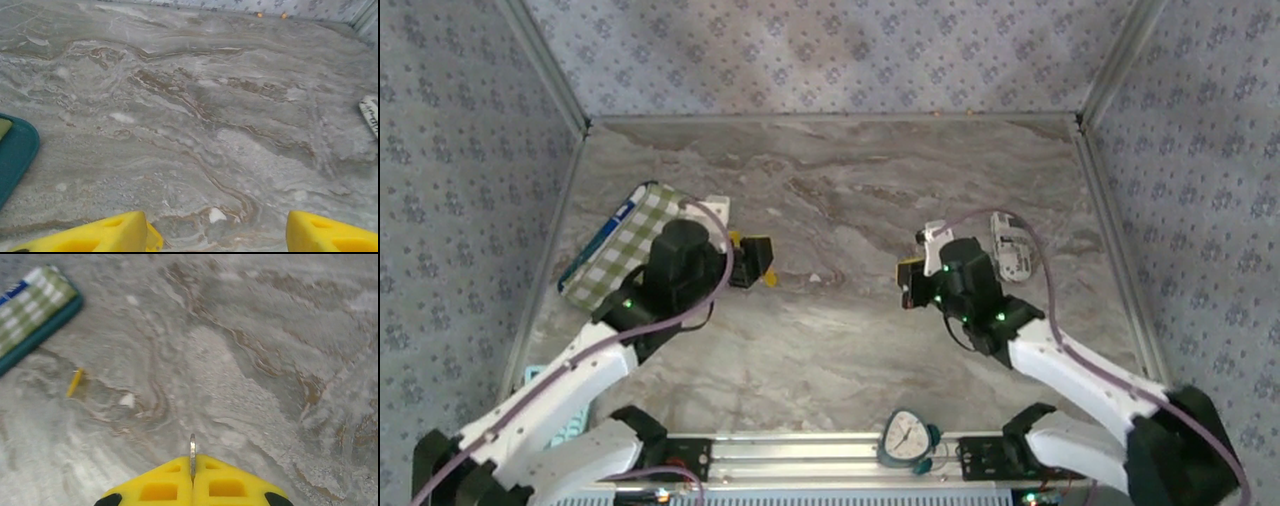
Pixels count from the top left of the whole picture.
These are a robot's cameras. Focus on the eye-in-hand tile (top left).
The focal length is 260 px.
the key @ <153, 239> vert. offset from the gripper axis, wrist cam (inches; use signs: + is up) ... -5.8
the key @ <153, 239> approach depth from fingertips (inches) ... 4.7
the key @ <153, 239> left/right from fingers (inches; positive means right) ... -2.5
